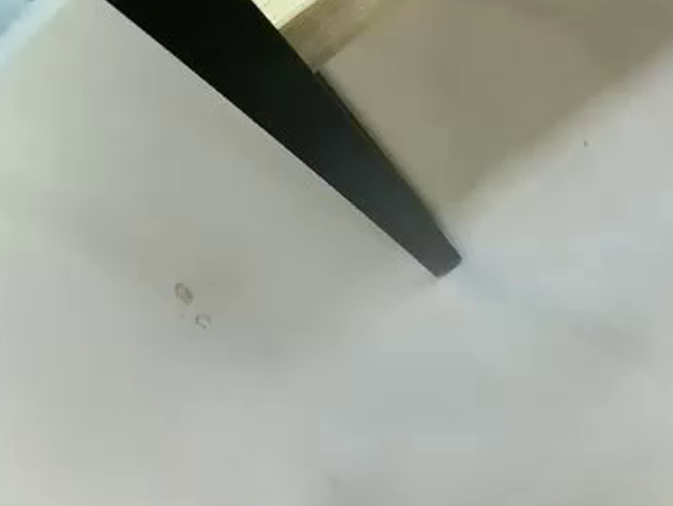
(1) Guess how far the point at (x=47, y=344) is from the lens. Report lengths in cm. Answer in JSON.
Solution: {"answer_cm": 28.6}
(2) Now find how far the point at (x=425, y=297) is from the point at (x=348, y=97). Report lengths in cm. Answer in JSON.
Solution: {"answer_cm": 8.3}
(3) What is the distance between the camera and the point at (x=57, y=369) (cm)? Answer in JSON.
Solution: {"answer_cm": 28.2}
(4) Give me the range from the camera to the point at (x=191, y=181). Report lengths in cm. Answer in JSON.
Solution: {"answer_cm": 27.7}
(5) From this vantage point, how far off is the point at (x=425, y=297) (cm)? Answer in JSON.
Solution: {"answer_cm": 24.2}
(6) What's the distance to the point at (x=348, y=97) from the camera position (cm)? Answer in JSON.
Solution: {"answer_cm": 26.5}
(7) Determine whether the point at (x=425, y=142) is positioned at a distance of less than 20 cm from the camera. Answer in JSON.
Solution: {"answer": false}
